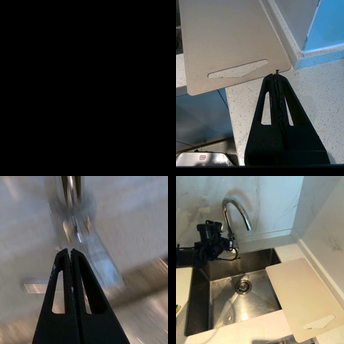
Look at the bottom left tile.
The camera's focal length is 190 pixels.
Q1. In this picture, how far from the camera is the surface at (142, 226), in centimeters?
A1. I'd say 30 centimeters.

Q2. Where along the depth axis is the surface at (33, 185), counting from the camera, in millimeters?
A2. Maybe 213 millimeters.

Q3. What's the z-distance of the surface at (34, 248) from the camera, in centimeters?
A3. Roughly 28 centimeters.

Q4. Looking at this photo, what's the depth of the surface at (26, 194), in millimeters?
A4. Somewhere near 217 millimeters.

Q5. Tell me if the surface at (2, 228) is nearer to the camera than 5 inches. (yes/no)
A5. no

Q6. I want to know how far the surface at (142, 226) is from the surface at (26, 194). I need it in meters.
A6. About 0.18 meters apart.

